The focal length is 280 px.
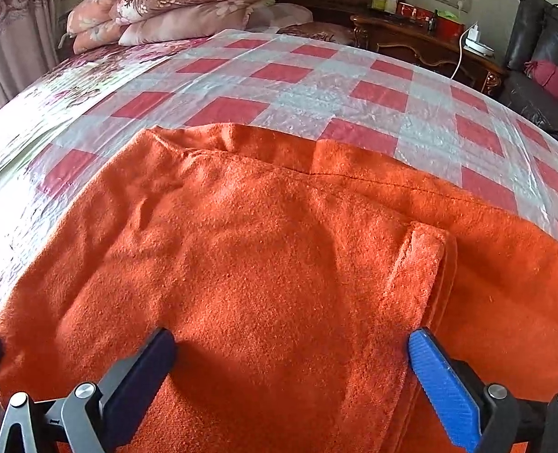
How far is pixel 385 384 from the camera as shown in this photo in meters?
0.090

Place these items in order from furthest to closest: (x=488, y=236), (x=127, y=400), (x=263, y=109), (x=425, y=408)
(x=263, y=109) → (x=488, y=236) → (x=425, y=408) → (x=127, y=400)

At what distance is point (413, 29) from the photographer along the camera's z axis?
0.732 metres

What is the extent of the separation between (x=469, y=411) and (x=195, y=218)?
0.142 meters

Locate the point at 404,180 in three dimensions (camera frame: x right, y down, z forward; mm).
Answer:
(69, -27, 143)

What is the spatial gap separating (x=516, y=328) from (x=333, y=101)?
23.3 cm

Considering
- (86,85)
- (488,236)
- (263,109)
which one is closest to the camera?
(488,236)

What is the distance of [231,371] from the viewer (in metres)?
0.096

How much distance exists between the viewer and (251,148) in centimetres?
16.4

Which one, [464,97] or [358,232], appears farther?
[464,97]

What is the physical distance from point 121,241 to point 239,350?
8.8 centimetres

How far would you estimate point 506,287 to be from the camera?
113 mm

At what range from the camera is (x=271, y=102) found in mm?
240

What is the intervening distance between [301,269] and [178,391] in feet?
0.243

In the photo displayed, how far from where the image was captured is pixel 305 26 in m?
0.977

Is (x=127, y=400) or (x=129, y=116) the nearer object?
(x=127, y=400)

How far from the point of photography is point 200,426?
83 millimetres

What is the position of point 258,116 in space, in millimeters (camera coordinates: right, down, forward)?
(-18, -93, 225)

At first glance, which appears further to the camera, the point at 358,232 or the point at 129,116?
the point at 129,116

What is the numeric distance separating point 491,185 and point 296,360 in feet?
0.671

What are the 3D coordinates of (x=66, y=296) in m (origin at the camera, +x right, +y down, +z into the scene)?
(-0.116, 0.033, 0.116)

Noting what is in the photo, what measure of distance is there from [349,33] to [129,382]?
4.141 feet

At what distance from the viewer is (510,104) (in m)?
0.568
